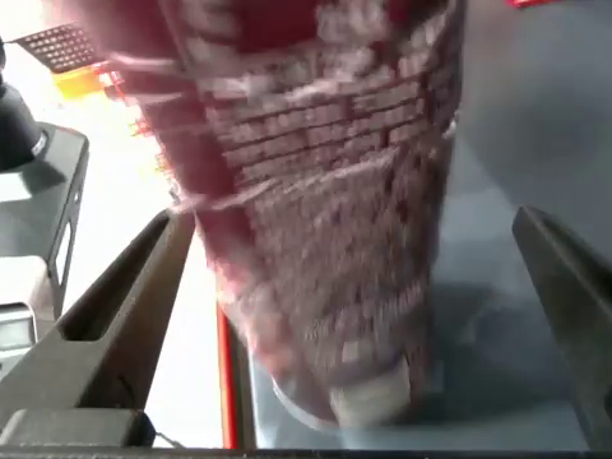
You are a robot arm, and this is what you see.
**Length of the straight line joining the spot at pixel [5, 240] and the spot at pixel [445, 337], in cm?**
around 39.3 cm

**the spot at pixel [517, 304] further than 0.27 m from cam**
no

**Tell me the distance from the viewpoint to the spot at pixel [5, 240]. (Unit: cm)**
around 38.7 cm

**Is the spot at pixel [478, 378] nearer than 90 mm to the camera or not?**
no

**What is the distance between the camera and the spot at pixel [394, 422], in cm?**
around 16.7 cm

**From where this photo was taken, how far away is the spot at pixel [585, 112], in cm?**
around 25.6 cm

